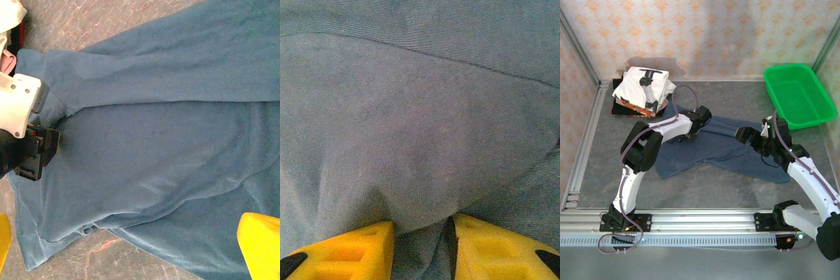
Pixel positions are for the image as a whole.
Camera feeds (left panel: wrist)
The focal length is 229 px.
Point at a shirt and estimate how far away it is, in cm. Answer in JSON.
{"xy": [167, 145], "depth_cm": 25.5}
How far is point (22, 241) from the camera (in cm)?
42.2
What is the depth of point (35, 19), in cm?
47.6
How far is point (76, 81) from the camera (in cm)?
36.4
